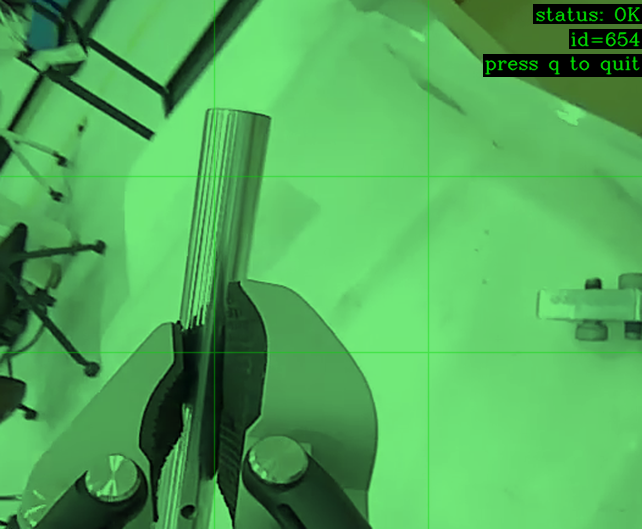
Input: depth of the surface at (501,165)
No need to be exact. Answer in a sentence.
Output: From where the picture was taken, the surface at (501,165) is about 29 cm away.
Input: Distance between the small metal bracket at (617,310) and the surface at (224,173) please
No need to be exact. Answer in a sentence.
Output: Measured in 3D, the distance from the small metal bracket at (617,310) to the surface at (224,173) is 15 cm.
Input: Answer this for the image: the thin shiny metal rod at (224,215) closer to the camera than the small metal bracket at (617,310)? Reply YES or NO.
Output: YES.
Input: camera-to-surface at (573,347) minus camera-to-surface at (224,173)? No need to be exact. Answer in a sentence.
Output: The surface at (573,347) is farther from the camera than the surface at (224,173) by 12 cm.
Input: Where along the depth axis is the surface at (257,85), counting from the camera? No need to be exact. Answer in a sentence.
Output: The camera sees the surface at (257,85) at a depth of 50 cm.
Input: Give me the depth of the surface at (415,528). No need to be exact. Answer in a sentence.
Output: From where the picture was taken, the surface at (415,528) is about 24 cm away.
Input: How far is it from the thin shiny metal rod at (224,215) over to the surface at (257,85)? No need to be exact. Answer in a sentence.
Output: From the thin shiny metal rod at (224,215) to the surface at (257,85) it is 41 cm.
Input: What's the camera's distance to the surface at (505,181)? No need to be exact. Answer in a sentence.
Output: Judging by eye, the surface at (505,181) is 28 cm from the camera.
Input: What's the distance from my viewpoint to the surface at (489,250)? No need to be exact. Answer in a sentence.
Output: Measured from the camera, the surface at (489,250) is 28 cm away.
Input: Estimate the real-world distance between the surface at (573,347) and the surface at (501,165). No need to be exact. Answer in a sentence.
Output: Measured point to point, the surface at (573,347) and the surface at (501,165) are 10 cm apart.
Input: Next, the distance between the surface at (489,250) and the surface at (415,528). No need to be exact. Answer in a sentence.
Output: Measured point to point, the surface at (489,250) and the surface at (415,528) are 13 cm apart.
